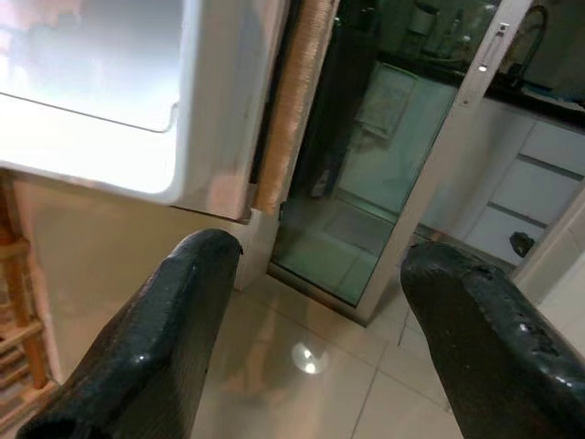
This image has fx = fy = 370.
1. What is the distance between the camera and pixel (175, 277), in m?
0.069 metres
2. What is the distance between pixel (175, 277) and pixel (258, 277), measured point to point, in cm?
112.2 centimetres
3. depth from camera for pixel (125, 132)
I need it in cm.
32.7 centimetres
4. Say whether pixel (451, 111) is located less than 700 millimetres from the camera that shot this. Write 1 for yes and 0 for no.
0
